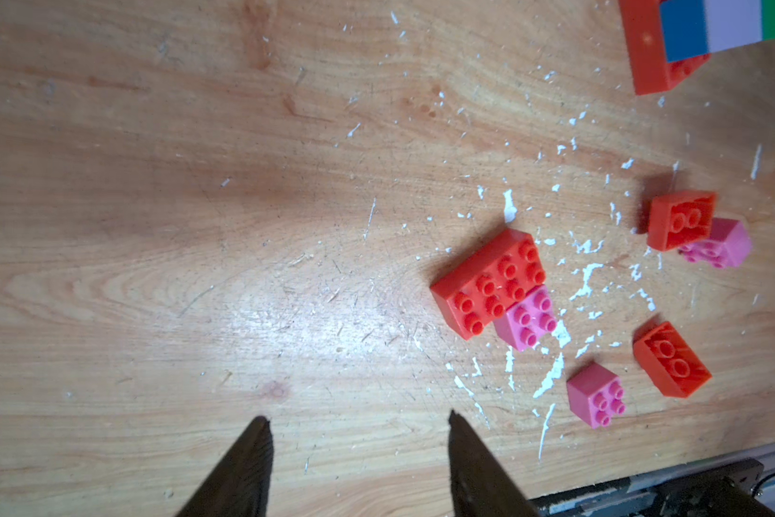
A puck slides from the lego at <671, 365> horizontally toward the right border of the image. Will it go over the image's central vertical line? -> no
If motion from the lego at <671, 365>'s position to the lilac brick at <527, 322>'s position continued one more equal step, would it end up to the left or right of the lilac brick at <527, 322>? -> left
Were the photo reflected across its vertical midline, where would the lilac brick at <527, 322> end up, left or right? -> left
